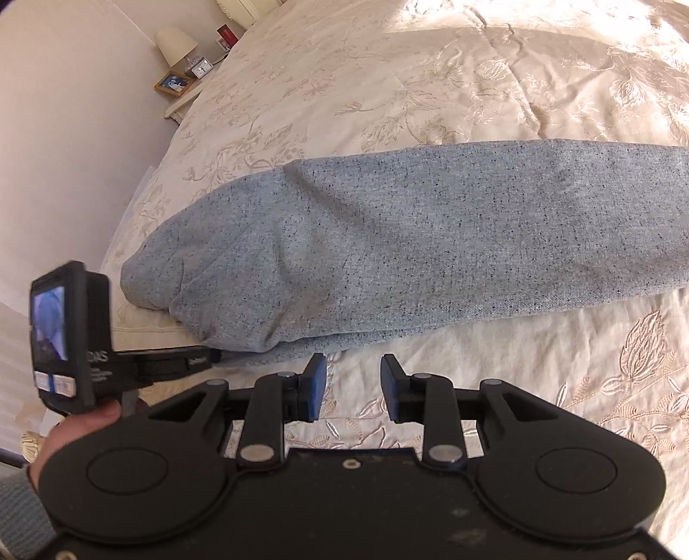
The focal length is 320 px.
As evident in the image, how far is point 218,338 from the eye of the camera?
0.966 feet

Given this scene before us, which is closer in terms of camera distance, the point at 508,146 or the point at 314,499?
the point at 314,499

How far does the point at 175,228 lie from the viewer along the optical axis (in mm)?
418

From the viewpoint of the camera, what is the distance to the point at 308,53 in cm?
63.0

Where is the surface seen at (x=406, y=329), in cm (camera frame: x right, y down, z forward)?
(4.0, 3.6, 24.1)

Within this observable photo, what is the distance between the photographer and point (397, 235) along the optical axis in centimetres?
28.4

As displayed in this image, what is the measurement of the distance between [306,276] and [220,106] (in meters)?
0.675

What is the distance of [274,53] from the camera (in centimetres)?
76.4

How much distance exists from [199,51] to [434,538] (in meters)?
2.177

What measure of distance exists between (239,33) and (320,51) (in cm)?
123.0

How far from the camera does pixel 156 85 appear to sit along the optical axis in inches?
53.38

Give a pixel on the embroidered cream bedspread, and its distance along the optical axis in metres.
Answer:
(473, 77), 0.335 metres

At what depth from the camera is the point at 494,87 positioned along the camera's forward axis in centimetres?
31.4

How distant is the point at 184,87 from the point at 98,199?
834 millimetres

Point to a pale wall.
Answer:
(65, 129)

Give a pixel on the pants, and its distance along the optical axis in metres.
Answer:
[430,241], 0.267 metres

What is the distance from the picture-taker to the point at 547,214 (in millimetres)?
229

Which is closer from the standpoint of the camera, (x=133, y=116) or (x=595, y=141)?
(x=595, y=141)

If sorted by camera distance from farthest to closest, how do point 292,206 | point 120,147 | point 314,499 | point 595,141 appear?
point 120,147 > point 292,206 > point 595,141 > point 314,499

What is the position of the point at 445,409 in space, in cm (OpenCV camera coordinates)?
(2.3, 3.2, 7.4)

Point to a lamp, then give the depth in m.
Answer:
(174,45), 1.238 m
